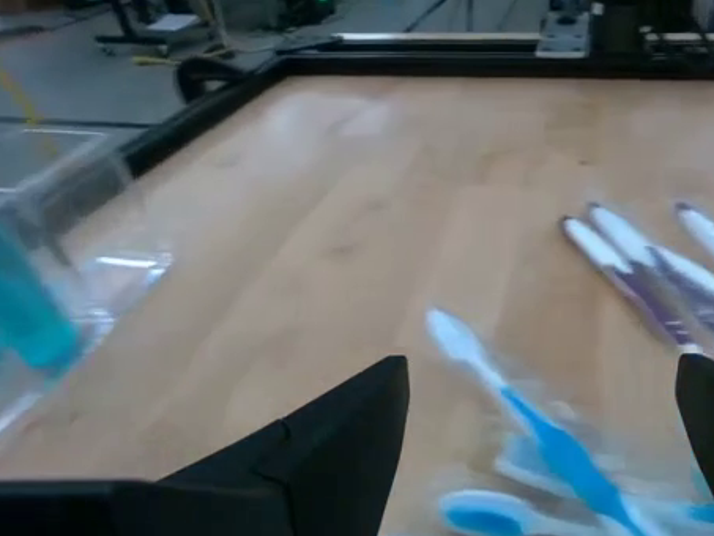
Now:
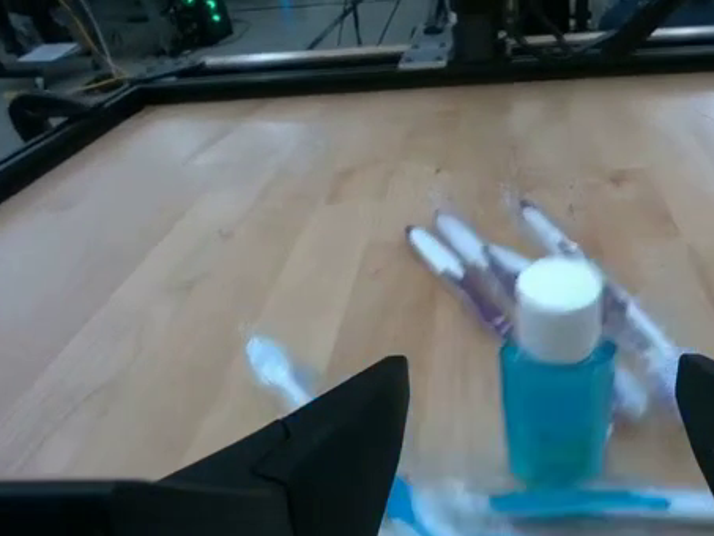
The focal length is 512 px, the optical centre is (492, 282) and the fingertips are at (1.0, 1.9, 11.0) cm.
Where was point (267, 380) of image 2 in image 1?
[456, 355]
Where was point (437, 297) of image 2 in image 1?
[601, 290]
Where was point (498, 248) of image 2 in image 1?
[662, 248]
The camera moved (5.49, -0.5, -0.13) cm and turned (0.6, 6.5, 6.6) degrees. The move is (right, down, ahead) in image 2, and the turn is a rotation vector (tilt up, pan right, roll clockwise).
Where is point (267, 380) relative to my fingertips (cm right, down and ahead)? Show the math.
Same point in image 1: (456, 355)
Lens distortion: small
With the camera's turn undone = (456, 355) rotated by (-0.6, -6.5, -6.6) degrees = (406, 369)
Shift in x = 406 - 267 = 139 px
Pixels from centre = 406 - 492 = -86 px
Depth = (focal length * move right - pixels from centre * move ahead) / shift = (512 * 5.49 - (-86) * (-0.13)) / 139 = (2810.88 - 11.18) / 139 = 2799.7 / 139 = 20.1 cm
Right of the camera = (x - centre x) * depth / focal length = (267 - 492) * 20.1 / 512 = -8.8 cm
Down from the camera = (y - centre y) * depth / focal length = (380 - 282) * 20.1 / 512 = 3.8 cm
From the fingertips = (right, down, depth) - fingertips = (-8.8, 3.8, 20.1) - (1.0, 1.9, 11.0) = (-9.8, 1.9, 9.1) cm
Would closing now pinch that exact spot? no
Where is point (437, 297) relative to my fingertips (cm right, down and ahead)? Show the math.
Same point in image 1: (601, 290)
Lens distortion: small
With the camera's turn undone = (601, 290) rotated by (-0.6, -6.5, -6.6) degrees = (542, 286)
Shift in x = 542 - 437 = 105 px
Pixels from centre = 542 - 492 = 50 px
Depth = (focal length * move right - pixels from centre * move ahead) / shift = (512 * 5.49 - 50 * (-0.13)) / 105 = (2810.88 - (-6.5)) / 105 = 2817.38 / 105 = 26.8 cm
Right of the camera = (x - centre x) * depth / focal length = (437 - 492) * 26.8 / 512 = -2.9 cm
Down from the camera = (y - centre y) * depth / focal length = (297 - 282) * 26.8 / 512 = 0.8 cm
From the fingertips = (right, down, depth) - fingertips = (-2.9, 0.8, 26.8) - (1.0, 1.9, 11.0) = (-3.9, -1.1, 15.8) cm
Would closing now pinch that exact spot? no
